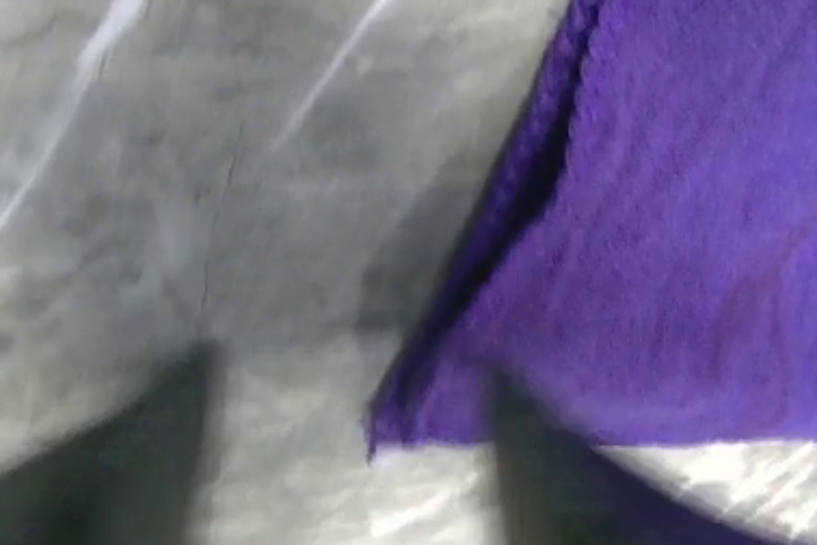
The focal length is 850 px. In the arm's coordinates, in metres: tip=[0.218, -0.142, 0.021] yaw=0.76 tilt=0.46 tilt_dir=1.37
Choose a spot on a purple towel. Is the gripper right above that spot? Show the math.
Purple towel: at (777, 210)
Going straight down, the gripper lands at: (326, 328)
Error right in the image ~ 0.096 m
Error up in the image ~ 0.010 m
Image right, in the arm's axes = (cos(yaw), sin(yaw)) = (cos(0.76), sin(0.76)) = (0.725, 0.689)
Image up, in the arm's axes = (-sin(yaw), cos(yaw)) = (-0.689, 0.725)
Move = error right * image right + error up * image up = 0.096 * (0.725, 0.689) + 0.010 * (-0.689, 0.725) = (0.063, 0.073) m
Goal = tip + move = (0.218, -0.142) + (0.063, 0.073) = (0.281, -0.069) m
Distance to move = sqrt(0.063**2 + 0.073**2) = 0.096 m
Lined up (within 0.02 m)? 0.096 >= 0.02, so no
